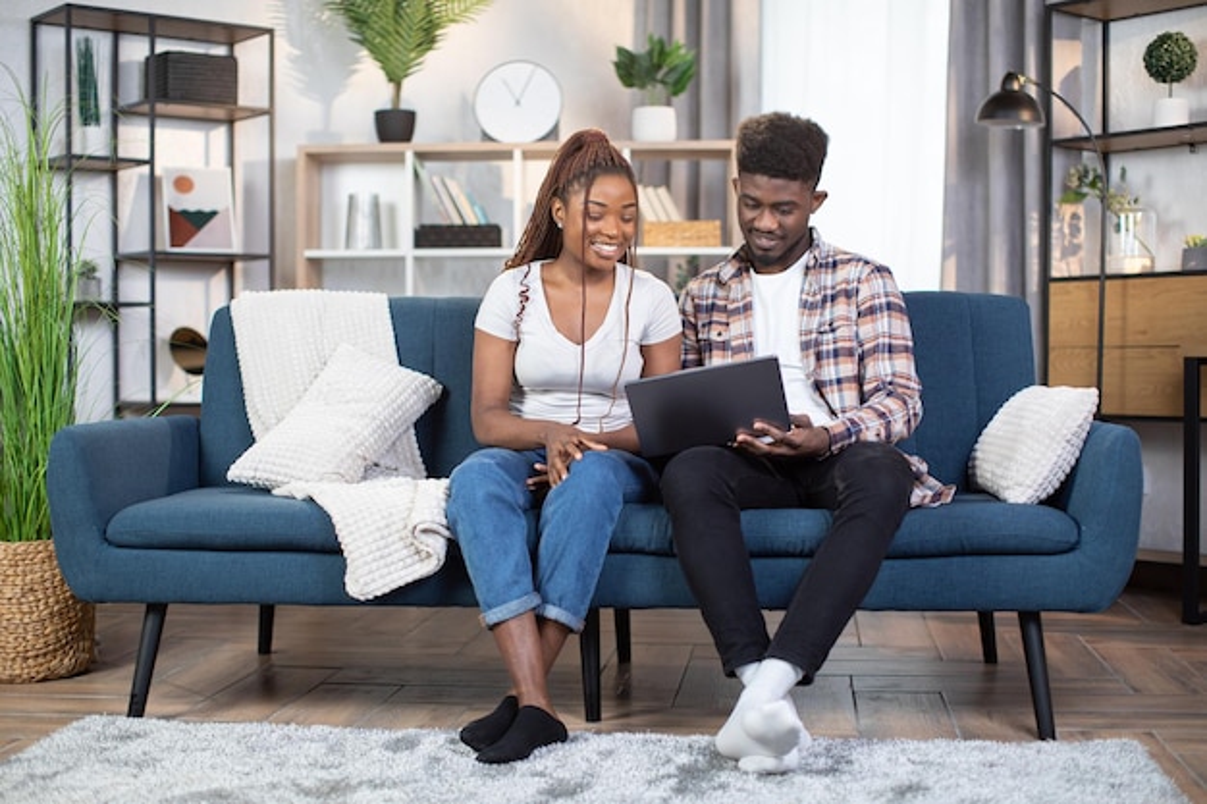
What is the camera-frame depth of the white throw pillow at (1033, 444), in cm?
262.8
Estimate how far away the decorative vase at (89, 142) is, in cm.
507.8
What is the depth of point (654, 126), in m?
4.89
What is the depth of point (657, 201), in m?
4.96
